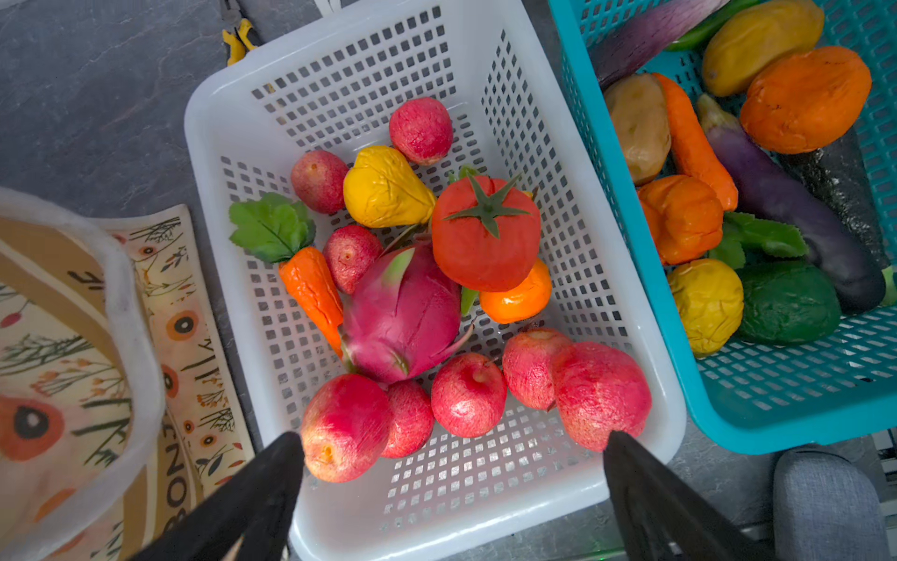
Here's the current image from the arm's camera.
Would the hand remain short of the white basket at (316, 90) following a 60 centimeters forward move along its axis? Reply YES or NO.
NO.

By how much, and which way, is the red-orange tomato at (484, 262) off to the side of the gripper (centimetres)?
Right: 2.1 centimeters.

In the image, to point at the white basket at (316, 90), up or down for the end effector?
Up.

sideways move needed to align with the white basket at (316, 90) (centimetres)?
Left: 11.4 centimeters.

From this vantage point, how far off is the red-orange tomato at (484, 262) (centimetres)?
Approx. 19.3 centimeters.

